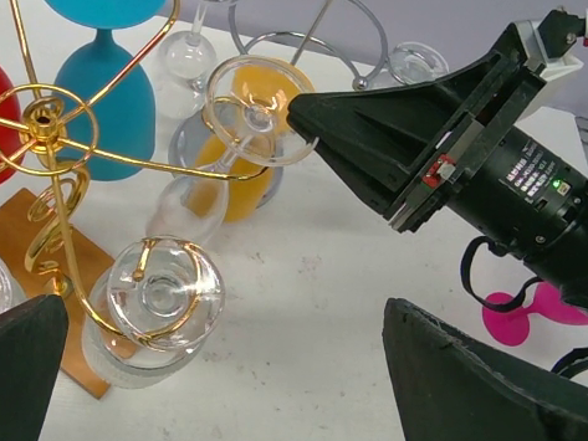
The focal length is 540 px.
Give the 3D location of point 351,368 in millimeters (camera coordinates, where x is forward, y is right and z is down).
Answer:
(636, 66, 174)

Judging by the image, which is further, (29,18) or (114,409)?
(29,18)

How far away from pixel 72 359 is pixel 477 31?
713mm

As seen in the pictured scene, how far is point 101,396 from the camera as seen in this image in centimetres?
51.7

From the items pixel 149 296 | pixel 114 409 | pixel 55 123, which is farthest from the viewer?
pixel 114 409

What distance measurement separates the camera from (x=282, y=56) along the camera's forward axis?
81.1 cm

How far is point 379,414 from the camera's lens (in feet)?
2.049

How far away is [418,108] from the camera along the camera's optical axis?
313mm

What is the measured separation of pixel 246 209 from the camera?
578mm

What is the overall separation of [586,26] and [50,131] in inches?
12.00

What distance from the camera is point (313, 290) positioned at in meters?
0.662

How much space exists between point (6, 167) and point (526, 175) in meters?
0.270

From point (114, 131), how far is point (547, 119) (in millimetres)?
821

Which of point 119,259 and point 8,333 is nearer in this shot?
point 8,333

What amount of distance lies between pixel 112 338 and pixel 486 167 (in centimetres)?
20.9

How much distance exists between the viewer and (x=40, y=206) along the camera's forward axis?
0.557 meters

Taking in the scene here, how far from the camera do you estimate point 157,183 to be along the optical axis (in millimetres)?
645

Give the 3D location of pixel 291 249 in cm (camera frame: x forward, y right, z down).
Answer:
(67.6, -0.5, 3.6)

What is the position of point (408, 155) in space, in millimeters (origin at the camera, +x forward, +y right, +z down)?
(301, 61, -35)

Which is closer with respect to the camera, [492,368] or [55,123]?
[492,368]

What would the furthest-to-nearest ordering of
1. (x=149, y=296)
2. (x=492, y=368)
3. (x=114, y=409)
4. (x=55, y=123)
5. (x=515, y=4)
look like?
(x=515, y=4) → (x=114, y=409) → (x=55, y=123) → (x=149, y=296) → (x=492, y=368)

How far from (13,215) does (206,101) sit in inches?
14.00

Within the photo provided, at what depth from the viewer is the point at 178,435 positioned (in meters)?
0.532
